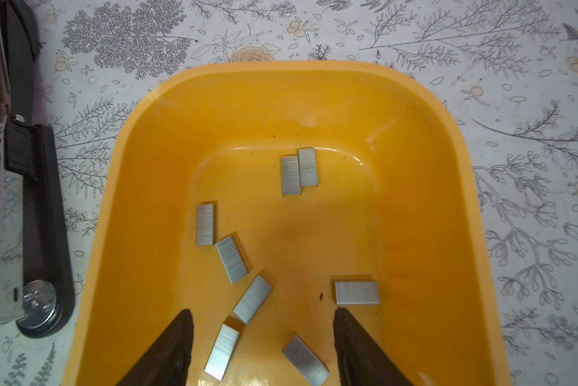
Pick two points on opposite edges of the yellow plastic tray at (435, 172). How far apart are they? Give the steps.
Physical size ≈ 16.4 cm
Edge pixels: (95, 231), (483, 231)
Size in the image = 483 - 95 = 388 px
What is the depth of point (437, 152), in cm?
10.9
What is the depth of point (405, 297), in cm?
13.2
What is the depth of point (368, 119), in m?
0.134
